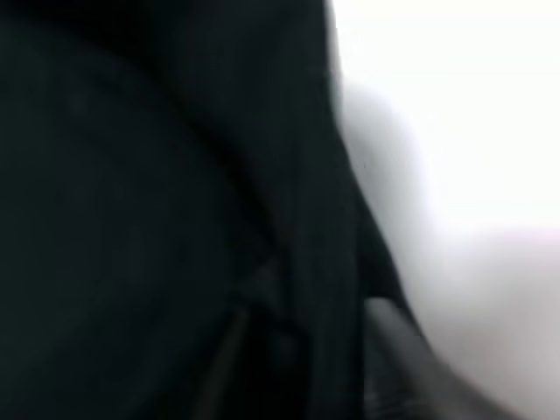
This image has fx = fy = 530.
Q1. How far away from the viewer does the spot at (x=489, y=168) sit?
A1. About 9.5 inches.

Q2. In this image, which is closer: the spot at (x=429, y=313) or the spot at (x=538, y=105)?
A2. The spot at (x=429, y=313).

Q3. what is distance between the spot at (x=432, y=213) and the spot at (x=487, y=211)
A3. About 1.0 inches.

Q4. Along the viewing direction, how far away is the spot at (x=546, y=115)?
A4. About 9.8 inches.

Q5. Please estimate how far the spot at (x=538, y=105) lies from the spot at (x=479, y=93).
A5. About 1.1 inches.

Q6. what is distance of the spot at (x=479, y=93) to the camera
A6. About 9.9 inches.

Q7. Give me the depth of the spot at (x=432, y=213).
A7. About 9.1 inches.

